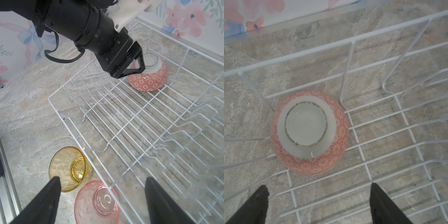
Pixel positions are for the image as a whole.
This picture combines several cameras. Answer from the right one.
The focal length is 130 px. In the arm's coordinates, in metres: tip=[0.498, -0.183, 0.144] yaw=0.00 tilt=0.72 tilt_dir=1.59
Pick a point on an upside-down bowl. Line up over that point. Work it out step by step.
Upside-down bowl: pixel (310, 164)
Going straight down, the gripper lands at: (316, 175)
Error right in the image ≈ -0.007 m
Error up in the image ≈ 0.014 m
Image right, in the arm's axes = (cos(yaw), sin(yaw)) = (cos(0.00), sin(0.00)) = (1.000, 0.000)
Image up, in the arm's axes = (-sin(yaw), cos(yaw)) = (0.000, 1.000)
Move = error right · image right + error up · image up = -0.007 · (1.000, 0.000) + 0.014 · (0.000, 1.000) = (-0.007, 0.014) m
Goal = tip + move = (0.498, -0.183) + (-0.007, 0.014) = (0.491, -0.169) m
Length of the move = √((-0.007)² + 0.014²) = 0.016 m
Lined up before the move (within 0.02 m)? 0.016 < 0.02, so yes
